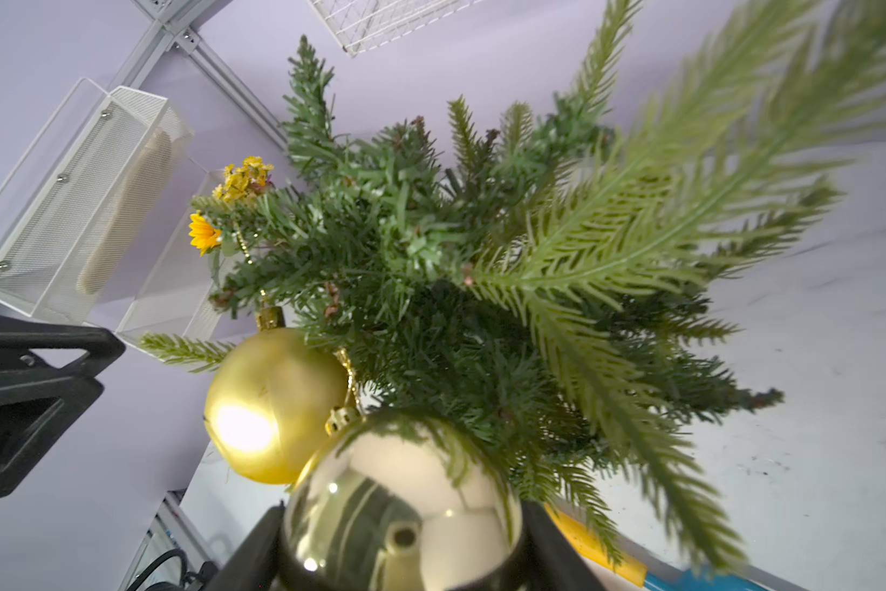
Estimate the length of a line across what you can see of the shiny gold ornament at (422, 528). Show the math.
Actual span ≈ 5.2 cm
Edges: (281, 530), (521, 527)
Span in pixels = √((521 − 281)² + (530 − 527)²) = 240 px
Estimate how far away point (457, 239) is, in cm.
9.3
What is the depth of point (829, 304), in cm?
32.4
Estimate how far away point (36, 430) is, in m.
0.17
